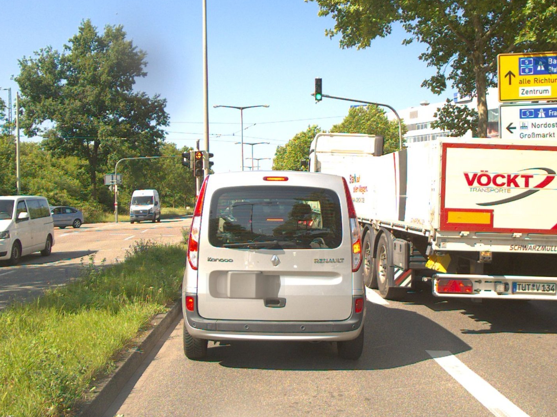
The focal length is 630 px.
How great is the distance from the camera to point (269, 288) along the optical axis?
18.8 ft

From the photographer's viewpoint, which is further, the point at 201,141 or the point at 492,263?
the point at 201,141

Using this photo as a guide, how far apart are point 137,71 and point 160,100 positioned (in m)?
4.34

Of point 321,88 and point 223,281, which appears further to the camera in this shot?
point 321,88

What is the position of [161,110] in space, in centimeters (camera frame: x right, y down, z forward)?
(-1394, -1107, 7478)

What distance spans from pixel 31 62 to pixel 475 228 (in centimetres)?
7584

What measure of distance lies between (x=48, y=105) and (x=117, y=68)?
9119 mm

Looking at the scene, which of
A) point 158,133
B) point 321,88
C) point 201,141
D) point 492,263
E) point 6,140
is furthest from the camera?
point 158,133

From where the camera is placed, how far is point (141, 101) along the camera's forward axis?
71803 millimetres

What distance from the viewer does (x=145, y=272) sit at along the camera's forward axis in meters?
10.5

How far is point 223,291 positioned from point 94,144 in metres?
71.0

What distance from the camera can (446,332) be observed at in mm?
7390

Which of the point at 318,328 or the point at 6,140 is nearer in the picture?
the point at 318,328

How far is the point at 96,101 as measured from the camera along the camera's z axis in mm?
68559

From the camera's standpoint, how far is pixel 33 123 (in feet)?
225

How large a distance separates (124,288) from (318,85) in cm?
1727

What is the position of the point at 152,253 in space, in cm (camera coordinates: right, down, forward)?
(-309, 105, 1548)

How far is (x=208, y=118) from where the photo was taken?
24.2m

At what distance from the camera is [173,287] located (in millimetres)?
8707

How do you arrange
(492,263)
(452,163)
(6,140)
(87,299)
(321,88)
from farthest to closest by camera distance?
(6,140)
(321,88)
(492,263)
(87,299)
(452,163)

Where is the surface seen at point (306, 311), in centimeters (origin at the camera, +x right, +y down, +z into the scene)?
(25, 88, 569)

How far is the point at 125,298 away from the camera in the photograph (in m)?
7.94

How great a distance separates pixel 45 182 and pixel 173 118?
1005 inches
